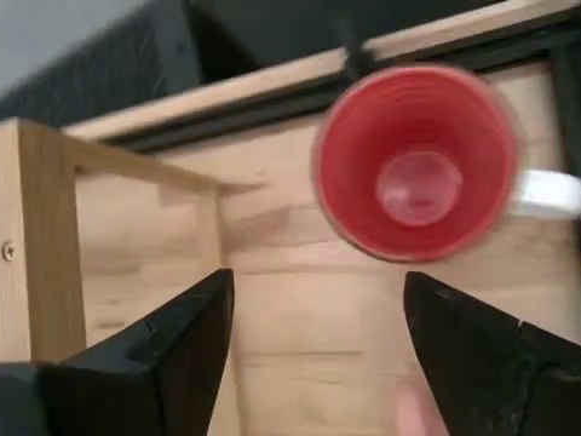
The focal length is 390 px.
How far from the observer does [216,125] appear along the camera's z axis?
0.322 meters

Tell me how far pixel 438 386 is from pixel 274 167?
24.1 centimetres

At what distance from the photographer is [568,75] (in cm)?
24.1

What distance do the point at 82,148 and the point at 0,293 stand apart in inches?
3.08

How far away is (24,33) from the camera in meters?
1.678

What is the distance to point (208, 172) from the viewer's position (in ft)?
1.084

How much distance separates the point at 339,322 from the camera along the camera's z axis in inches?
11.21

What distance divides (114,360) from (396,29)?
0.292 m

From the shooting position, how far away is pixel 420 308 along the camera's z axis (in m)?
0.094

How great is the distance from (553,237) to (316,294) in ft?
0.518

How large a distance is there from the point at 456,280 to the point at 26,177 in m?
0.251

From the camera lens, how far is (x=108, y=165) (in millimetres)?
216

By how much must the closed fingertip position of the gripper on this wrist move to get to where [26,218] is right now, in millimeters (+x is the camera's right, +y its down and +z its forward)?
(-122, -19, 56)

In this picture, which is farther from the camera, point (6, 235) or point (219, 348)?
point (6, 235)

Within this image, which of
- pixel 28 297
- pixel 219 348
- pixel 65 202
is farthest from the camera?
pixel 65 202

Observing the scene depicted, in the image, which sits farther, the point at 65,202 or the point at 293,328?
the point at 293,328

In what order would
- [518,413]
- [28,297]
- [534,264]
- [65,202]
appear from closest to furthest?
[518,413]
[28,297]
[65,202]
[534,264]

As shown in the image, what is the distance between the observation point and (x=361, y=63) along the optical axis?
0.882 feet

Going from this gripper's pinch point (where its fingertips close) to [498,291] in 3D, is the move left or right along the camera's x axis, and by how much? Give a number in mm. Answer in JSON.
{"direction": "right", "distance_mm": 124}

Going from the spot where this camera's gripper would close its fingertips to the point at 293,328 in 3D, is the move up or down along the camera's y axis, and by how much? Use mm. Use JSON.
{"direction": "down", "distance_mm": 65}

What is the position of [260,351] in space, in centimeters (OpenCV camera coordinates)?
(-2.3, 10.5, 30.5)

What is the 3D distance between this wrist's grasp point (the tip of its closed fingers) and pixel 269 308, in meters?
0.203

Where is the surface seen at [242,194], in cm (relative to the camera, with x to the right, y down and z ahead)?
(-3.9, -1.9, 31.8)

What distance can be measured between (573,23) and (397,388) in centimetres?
25.5

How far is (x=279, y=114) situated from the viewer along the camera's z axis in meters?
0.301

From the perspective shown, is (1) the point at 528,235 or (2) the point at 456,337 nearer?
(2) the point at 456,337

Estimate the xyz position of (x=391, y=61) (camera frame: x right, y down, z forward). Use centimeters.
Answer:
(7.0, -10.9, 27.3)
